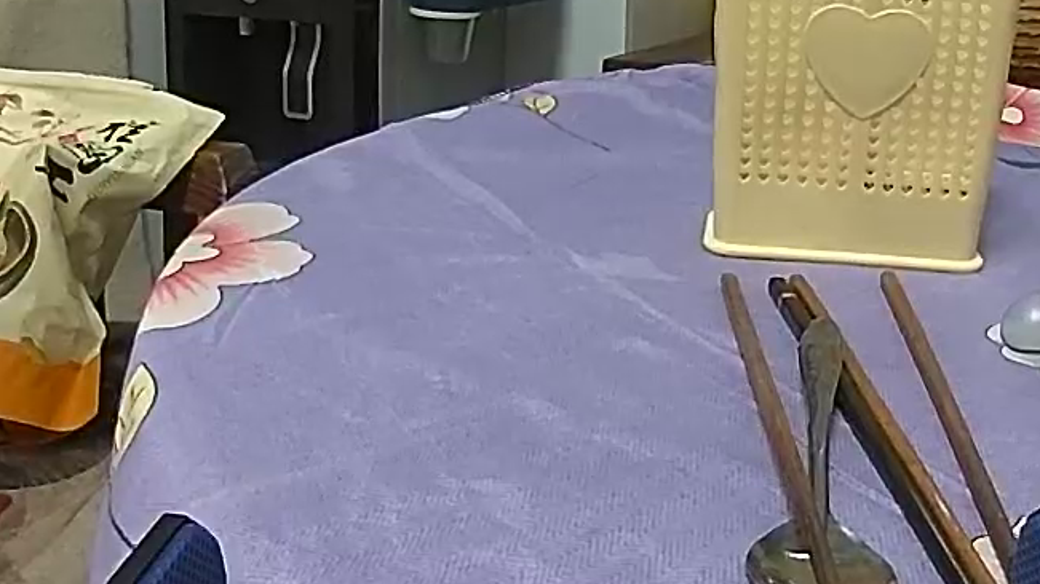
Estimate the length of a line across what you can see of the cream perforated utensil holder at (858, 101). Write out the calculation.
Physical size ~ 13.0 cm
Opposite edges: (716, 84), (1003, 103)
Size in the image = sqrt((1003 - 716)**2 + (103 - 84)**2) = 288 px
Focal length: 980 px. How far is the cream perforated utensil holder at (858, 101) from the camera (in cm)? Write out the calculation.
Distance = focal length * physical size / size in the image = 980 * 13.0 / 288 = 44.2 cm
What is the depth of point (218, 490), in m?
0.25
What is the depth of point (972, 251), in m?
0.44
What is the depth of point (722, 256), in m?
0.45
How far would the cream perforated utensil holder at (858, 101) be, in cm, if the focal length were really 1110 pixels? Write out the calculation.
Distance = focal length * physical size / size in the image = 1110 * 13.0 / 288 = 50.1 cm
